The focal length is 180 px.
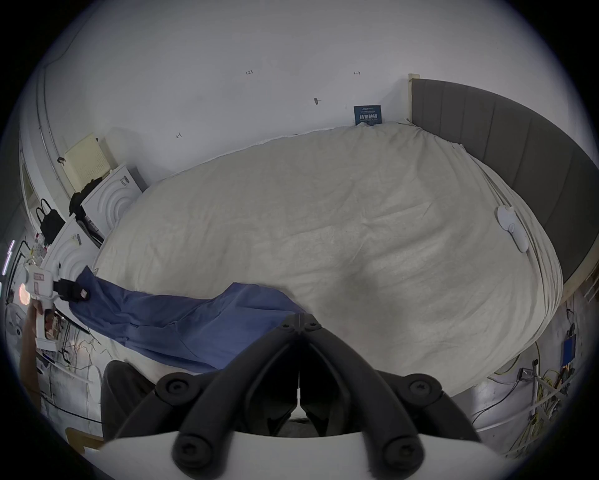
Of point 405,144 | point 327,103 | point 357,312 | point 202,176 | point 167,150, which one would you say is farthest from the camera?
point 167,150

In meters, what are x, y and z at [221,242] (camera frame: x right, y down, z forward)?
(-0.187, 0.005, 0.402)

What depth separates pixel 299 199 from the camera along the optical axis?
0.44 meters

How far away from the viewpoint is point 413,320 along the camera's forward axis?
0.21 metres

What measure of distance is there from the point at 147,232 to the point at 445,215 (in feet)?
3.20

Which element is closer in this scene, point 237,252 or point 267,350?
point 267,350

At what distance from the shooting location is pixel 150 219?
623 millimetres

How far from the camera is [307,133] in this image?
0.87 metres

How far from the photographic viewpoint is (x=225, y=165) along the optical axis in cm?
79.4

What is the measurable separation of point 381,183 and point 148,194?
4.559 ft

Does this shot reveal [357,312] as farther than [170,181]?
No

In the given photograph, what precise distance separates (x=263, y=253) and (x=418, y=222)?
0.33m

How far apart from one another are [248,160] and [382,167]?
0.58 meters

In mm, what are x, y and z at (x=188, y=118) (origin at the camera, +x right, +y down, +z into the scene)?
(-755, -830, 867)

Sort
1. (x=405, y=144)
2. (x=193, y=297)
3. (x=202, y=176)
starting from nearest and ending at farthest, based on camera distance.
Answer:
(x=193, y=297) → (x=405, y=144) → (x=202, y=176)

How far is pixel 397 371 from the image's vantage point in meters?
0.17

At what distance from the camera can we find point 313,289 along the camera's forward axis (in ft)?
0.92

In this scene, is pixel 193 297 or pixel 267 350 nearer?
pixel 267 350

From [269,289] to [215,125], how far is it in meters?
1.18

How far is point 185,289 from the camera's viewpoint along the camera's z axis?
0.33 m

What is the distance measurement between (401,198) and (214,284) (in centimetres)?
45.8

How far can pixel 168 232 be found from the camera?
49.9 centimetres

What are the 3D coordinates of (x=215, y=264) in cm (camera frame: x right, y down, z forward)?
(-18.4, 5.4, 35.9)
